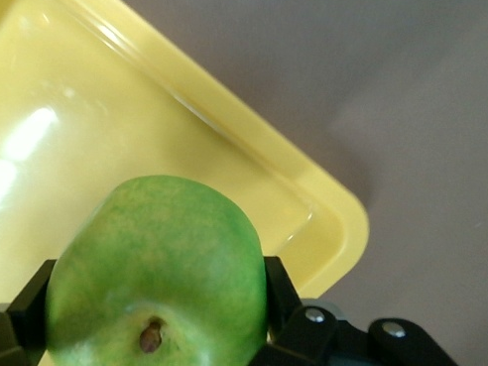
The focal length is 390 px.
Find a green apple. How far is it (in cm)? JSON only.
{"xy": [158, 284], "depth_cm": 11.2}
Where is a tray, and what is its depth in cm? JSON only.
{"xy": [25, 93], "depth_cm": 20.7}
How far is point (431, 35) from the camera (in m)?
0.21
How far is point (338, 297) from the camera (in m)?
0.27
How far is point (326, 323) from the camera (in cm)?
10.3
